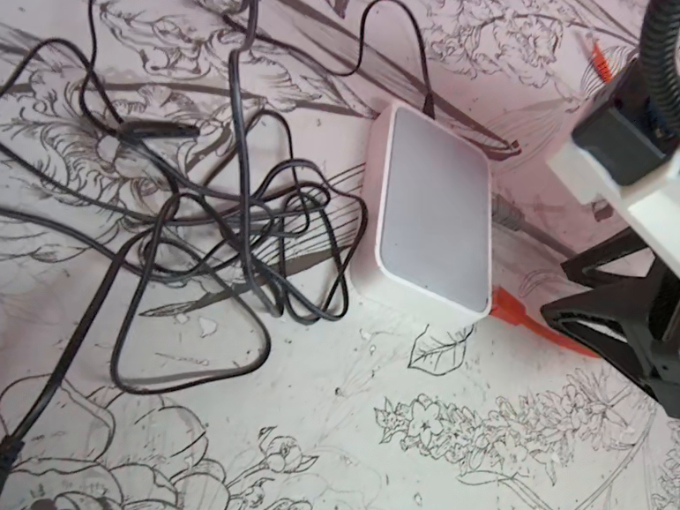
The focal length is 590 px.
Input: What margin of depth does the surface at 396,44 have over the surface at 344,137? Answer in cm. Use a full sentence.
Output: The depth of the surface at 396,44 exceeds that of the surface at 344,137 by 5.7 cm.
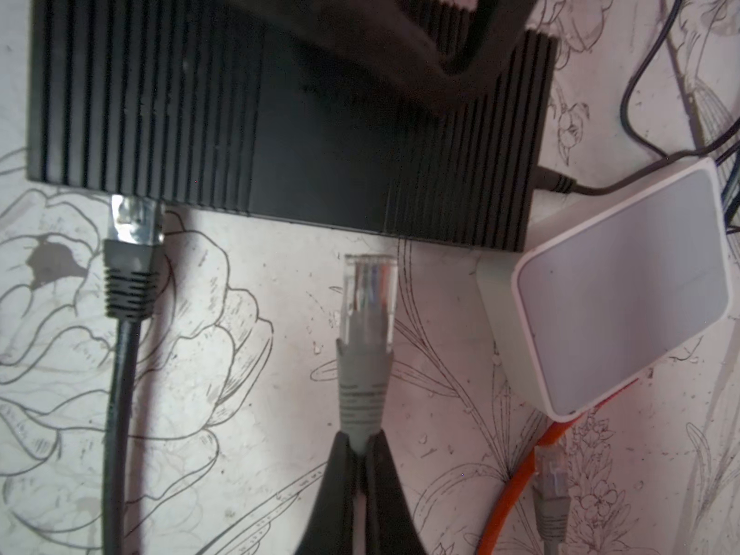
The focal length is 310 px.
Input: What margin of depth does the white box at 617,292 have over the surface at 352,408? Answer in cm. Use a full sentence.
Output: The depth of the white box at 617,292 exceeds that of the surface at 352,408 by 4.9 cm.
